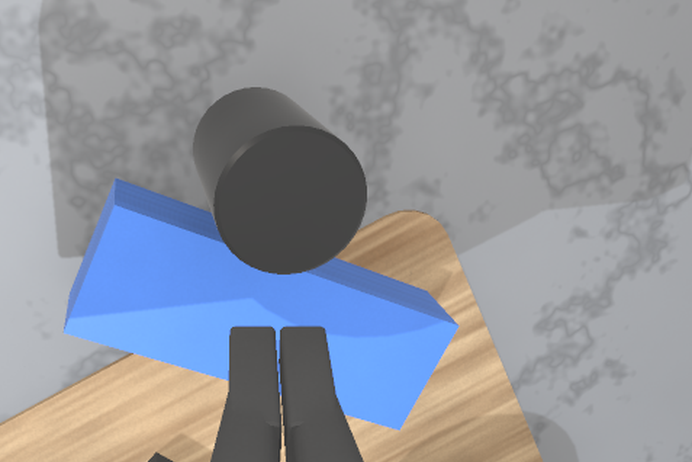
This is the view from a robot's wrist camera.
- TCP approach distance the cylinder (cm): 1
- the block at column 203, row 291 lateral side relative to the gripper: left
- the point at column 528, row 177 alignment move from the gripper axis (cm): right by 7, up by 1
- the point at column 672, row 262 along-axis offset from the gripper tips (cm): 7
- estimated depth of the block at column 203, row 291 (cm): 17
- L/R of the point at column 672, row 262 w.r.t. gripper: right
